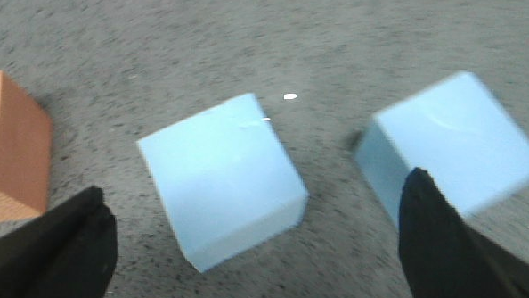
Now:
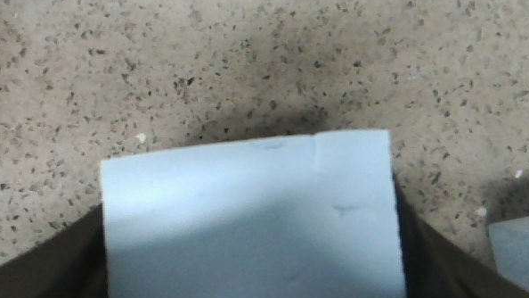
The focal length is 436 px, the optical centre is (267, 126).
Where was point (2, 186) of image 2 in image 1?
hidden
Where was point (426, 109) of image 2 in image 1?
[301, 110]
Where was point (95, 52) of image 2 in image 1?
[117, 125]
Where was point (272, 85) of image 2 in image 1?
hidden
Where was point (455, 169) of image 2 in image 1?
[325, 134]
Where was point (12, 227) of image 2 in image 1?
hidden
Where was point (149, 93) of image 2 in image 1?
hidden
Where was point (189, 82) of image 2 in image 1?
hidden
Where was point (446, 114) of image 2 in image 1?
[312, 109]
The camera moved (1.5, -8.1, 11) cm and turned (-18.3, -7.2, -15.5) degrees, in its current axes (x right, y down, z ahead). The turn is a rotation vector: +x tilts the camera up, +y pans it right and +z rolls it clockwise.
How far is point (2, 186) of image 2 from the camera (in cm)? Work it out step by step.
Match in image 1: hidden, so can't triangulate
Estimated depth ≈ 14.8 cm
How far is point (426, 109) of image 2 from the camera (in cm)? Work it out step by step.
Match in image 1: (301, 110)
Lens distortion: small
Without the rotation = (301, 110) rotated by (18.3, 7.2, 15.5) degrees = (384, -18)
Shift in y = -18 − 109 = -127 px
Pixels from centre = -18 − 126 = -144 px
Depth = (focal length × move down − pixels from centre × move ahead) / shift = (436 × (-8.1) − (-144) × 11) / (-127) = (-3531.6 − (-1584)) / (-127) = -1947.6 / (-127) = 15.3 cm
